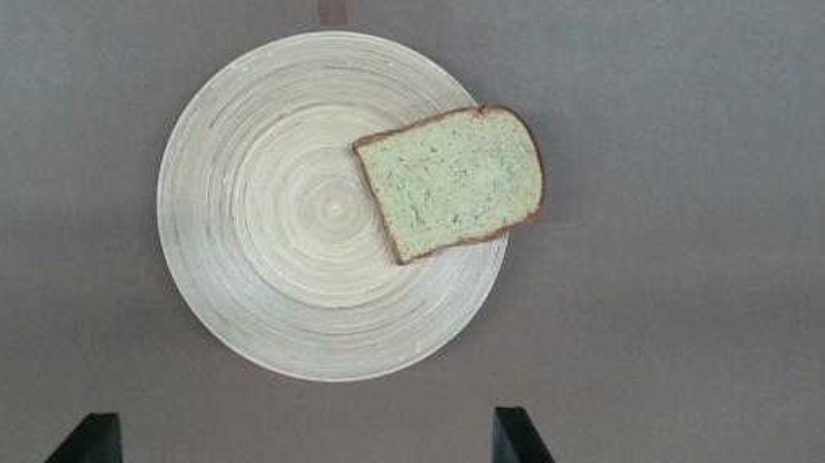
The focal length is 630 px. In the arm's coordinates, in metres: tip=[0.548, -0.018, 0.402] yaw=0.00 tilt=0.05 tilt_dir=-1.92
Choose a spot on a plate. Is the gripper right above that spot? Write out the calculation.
Plate: pixel (274, 243)
Where the gripper would land: (346, 196)
Gap right in the picture ≈ -0.064 m
Gap up in the picture ≈ -0.042 m
Picture right, in the arm's axes = (cos(yaw), sin(yaw)) = (cos(0.00), sin(0.00)) = (1.000, 0.000)
Picture up, in the arm's axes = (-sin(yaw), cos(yaw)) = (0.000, 1.000)
Move = gap right × picture right + gap up × picture up = -0.064 × (1.000, 0.000) + (-0.042) × (0.000, 1.000) = (-0.064, -0.042) m
Goal = tip + move = (0.548, -0.018) + (-0.064, -0.042) = (0.484, -0.060) m
Distance to move = √((-0.064)² + (-0.042)²) = 0.077 m
Lined up (within 0.02 m)? 0.077 ≥ 0.02, so no
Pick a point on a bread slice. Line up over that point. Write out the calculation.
Bread slice: pixel (454, 177)
Where the gripper would land: (346, 196)
Gap right in the picture ≈ 0.091 m
Gap up in the picture ≈ 0.021 m
Picture right, in the arm's axes = (cos(yaw), sin(yaw)) = (cos(0.00), sin(0.00)) = (1.000, 0.000)
Picture up, in the arm's axes = (-sin(yaw), cos(yaw)) = (0.000, 1.000)
Move = gap right × picture right + gap up × picture up = 0.091 × (1.000, 0.000) + 0.021 × (0.000, 1.000) = (0.091, 0.021) m
Goal = tip + move = (0.548, -0.018) + (0.091, 0.021) = (0.639, 0.003) m
Distance to move = √(0.091² + 0.021²) = 0.093 m
Already lined up (within 0.02 m)? 0.093 ≥ 0.02, so no
